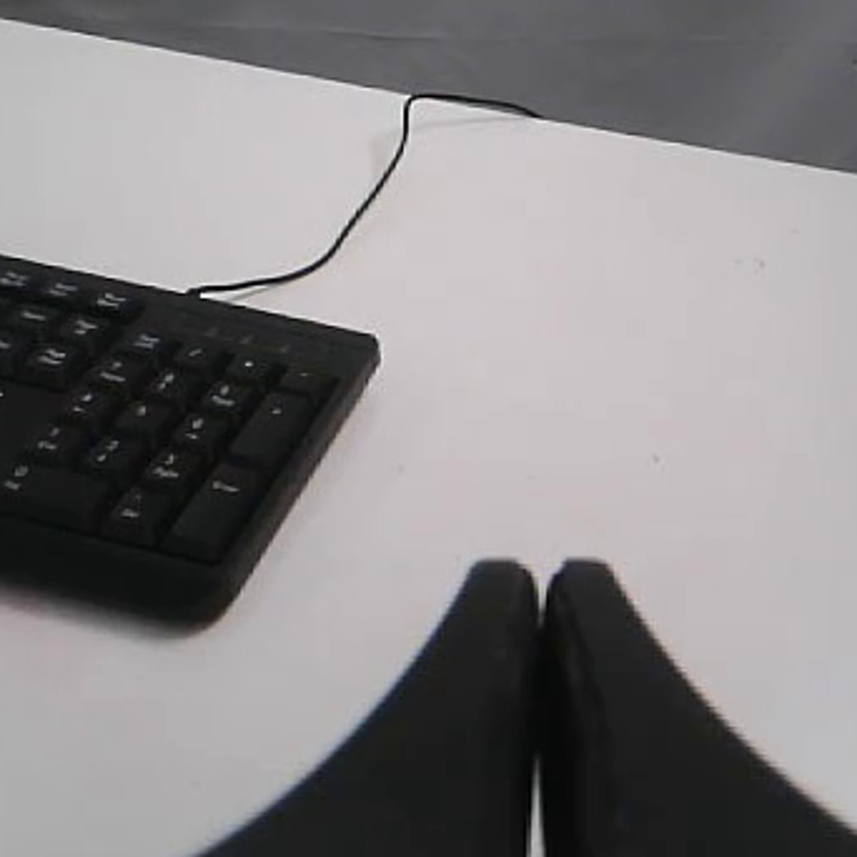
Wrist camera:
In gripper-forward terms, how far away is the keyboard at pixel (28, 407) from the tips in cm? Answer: 26.5 cm.
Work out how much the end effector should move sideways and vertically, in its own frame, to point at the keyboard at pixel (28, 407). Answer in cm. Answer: Left 15.6 cm, then down 7.5 cm.
